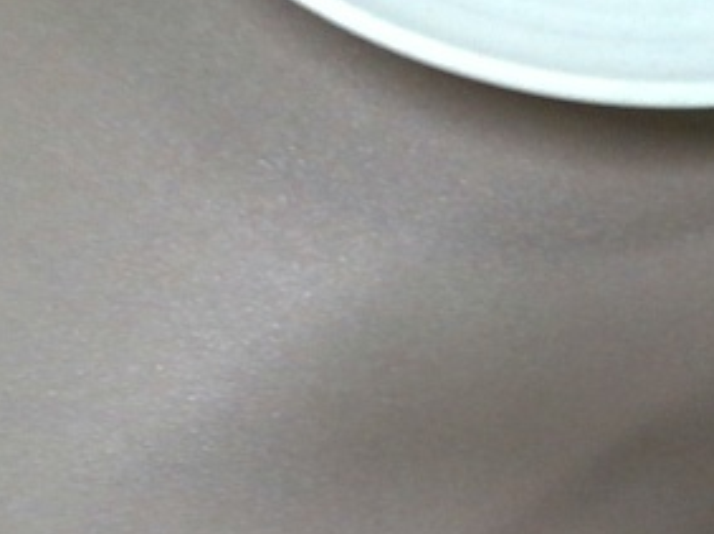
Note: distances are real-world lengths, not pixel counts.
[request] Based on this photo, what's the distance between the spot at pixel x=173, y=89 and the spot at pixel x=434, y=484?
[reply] About 3.0 inches.
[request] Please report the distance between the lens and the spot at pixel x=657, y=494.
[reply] About 5.9 inches.
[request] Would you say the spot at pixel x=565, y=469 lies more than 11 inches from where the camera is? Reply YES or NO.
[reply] NO.
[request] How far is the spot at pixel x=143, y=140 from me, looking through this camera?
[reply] About 6.5 inches.
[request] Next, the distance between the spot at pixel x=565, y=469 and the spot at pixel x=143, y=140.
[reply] About 3.4 inches.
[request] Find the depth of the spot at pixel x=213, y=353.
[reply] About 6.3 inches.
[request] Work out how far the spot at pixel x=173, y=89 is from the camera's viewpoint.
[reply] About 6.5 inches.
